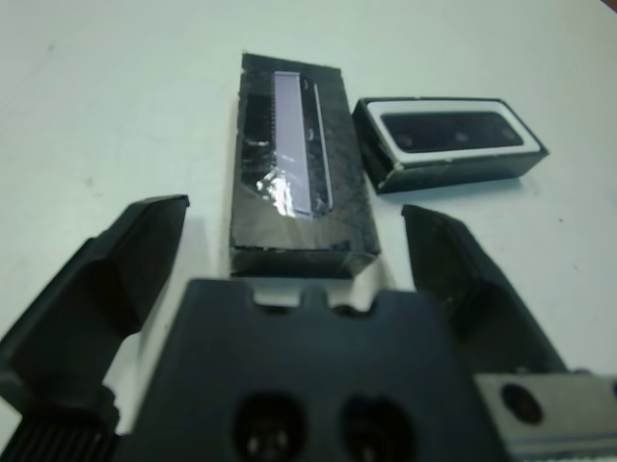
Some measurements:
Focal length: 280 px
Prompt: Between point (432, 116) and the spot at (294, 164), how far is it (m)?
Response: 0.097

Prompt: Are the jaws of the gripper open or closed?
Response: The jaws of the gripper are open.

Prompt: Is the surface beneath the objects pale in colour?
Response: Yes, the surface beneath the objects is pale in colour.

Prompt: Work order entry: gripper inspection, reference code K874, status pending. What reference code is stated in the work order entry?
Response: K874

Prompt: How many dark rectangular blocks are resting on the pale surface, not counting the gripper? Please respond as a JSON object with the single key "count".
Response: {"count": 2}

